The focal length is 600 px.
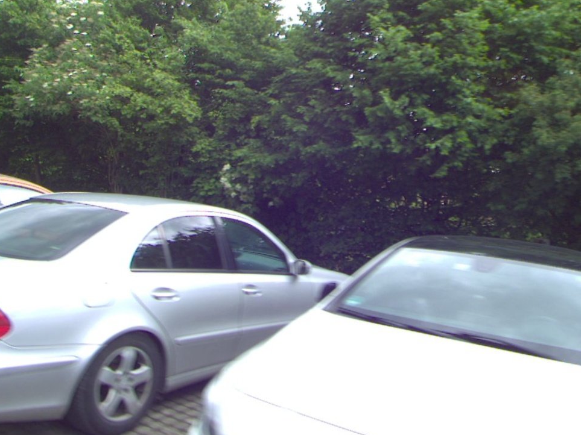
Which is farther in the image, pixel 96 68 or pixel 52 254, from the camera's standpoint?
pixel 96 68

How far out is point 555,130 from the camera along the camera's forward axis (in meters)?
9.40

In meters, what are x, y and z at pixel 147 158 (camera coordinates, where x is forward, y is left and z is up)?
(15.40, 3.67, 1.44)

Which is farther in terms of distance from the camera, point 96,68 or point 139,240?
point 96,68

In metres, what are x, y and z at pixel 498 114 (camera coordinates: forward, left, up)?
(9.74, -3.43, 1.62)

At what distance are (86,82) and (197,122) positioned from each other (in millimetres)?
2673

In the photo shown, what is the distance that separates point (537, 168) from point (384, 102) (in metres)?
2.76

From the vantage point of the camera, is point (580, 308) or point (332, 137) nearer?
point (580, 308)

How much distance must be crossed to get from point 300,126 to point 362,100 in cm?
138

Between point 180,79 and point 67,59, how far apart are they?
2.70m

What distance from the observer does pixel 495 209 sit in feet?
34.0

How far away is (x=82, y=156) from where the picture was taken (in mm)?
17362

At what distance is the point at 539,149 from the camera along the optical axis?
942cm

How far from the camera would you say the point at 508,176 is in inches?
405

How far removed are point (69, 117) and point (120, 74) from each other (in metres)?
2.47

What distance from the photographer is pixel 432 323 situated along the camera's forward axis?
4.18 metres

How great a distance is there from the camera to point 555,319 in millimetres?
3799

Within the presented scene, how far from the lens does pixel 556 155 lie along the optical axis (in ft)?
31.0

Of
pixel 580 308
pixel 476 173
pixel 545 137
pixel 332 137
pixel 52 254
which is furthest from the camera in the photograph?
pixel 332 137

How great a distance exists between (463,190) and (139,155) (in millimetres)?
7980

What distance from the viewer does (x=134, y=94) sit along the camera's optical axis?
13161 mm

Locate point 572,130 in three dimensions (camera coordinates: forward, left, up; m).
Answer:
(9.02, -4.31, 1.27)

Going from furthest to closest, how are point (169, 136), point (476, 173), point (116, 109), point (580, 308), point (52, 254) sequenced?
point (116, 109) > point (169, 136) > point (476, 173) > point (580, 308) > point (52, 254)
